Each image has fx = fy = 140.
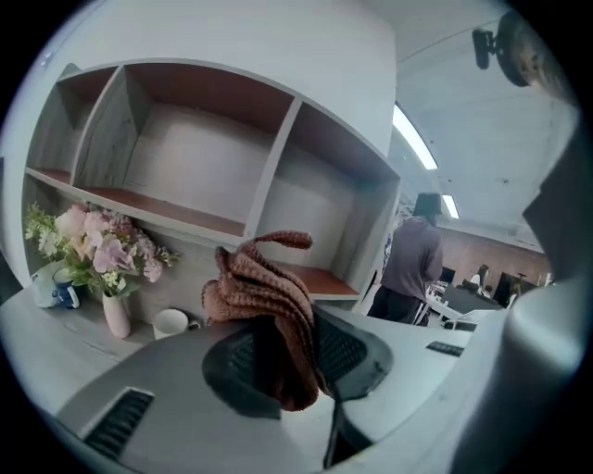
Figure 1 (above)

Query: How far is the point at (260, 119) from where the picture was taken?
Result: ~21.4 cm
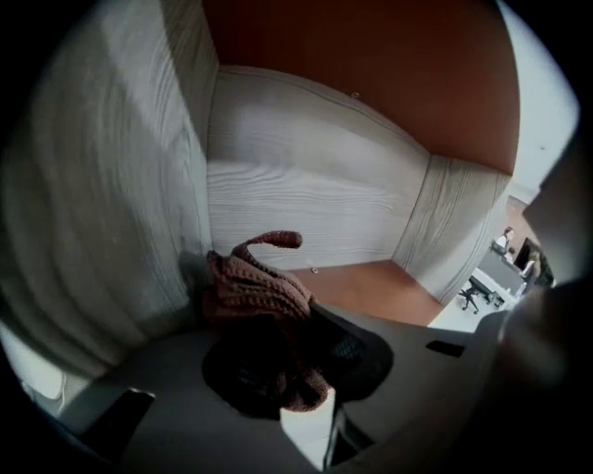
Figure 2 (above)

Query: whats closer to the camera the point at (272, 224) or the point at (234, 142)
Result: The point at (234, 142)
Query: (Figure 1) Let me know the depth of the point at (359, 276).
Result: ~29.7 cm
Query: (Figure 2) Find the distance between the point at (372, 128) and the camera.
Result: ~12.1 cm
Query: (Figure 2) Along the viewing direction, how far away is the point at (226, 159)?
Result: ~10.3 cm
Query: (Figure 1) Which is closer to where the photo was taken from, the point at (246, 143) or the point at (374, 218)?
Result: The point at (246, 143)
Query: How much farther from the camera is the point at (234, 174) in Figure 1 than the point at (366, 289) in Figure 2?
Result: 8.9 cm
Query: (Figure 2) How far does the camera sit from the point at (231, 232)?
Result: ~13.5 cm
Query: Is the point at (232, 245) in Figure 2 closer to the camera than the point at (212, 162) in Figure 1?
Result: Yep
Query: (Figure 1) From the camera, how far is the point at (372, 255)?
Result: ~28.3 cm
